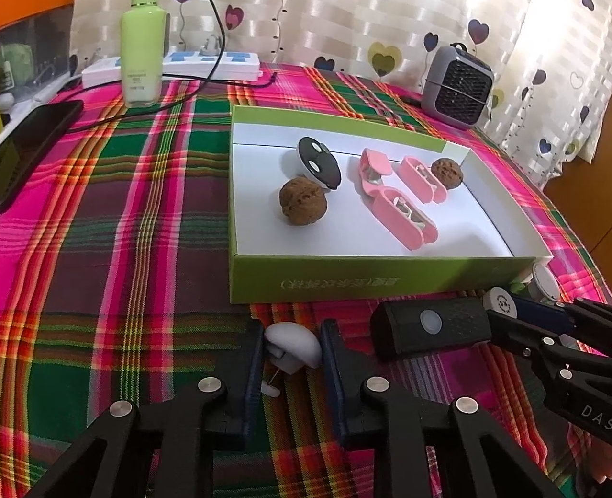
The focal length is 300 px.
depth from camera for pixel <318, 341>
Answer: 111 millimetres
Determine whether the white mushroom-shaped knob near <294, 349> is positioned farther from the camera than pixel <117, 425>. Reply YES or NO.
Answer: YES
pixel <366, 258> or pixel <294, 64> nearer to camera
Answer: pixel <366, 258>
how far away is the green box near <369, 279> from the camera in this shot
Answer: 136 millimetres
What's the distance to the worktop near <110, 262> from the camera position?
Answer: 132 millimetres
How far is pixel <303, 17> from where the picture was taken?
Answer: 400 millimetres
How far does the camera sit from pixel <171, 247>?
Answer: 147 millimetres
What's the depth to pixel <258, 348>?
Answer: 98 millimetres
